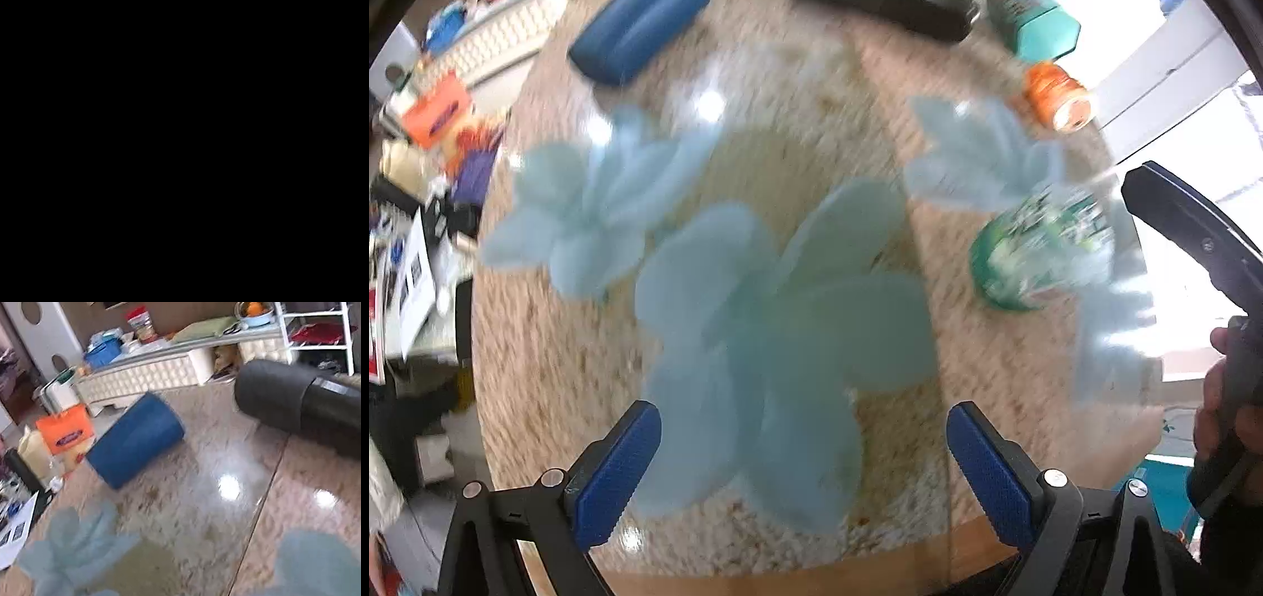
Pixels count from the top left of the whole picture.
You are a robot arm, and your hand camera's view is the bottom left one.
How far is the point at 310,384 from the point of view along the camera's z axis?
295 mm

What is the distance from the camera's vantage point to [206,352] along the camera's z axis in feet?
6.87

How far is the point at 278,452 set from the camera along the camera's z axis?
13.60 inches

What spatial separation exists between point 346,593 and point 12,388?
4945 millimetres

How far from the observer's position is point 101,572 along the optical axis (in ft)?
1.03

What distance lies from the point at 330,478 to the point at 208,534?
127 mm

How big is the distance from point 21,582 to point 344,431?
0.41 meters

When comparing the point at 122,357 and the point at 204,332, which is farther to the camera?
the point at 122,357

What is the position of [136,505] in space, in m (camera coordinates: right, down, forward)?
(-0.052, 0.063, 0.372)

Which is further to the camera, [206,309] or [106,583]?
[206,309]

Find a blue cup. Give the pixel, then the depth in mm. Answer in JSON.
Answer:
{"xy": [136, 439], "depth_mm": 396}

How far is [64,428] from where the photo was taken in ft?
3.44

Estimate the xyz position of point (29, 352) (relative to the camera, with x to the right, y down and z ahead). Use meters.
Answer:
(-1.690, -1.148, 3.287)

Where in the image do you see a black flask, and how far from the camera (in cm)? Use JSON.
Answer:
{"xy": [320, 410], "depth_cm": 28.1}

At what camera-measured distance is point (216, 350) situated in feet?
6.96

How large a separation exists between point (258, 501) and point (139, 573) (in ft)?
0.43

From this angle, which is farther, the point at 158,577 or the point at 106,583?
the point at 106,583

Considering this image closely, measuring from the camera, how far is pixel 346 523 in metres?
0.24

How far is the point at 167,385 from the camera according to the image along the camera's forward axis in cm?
227.1
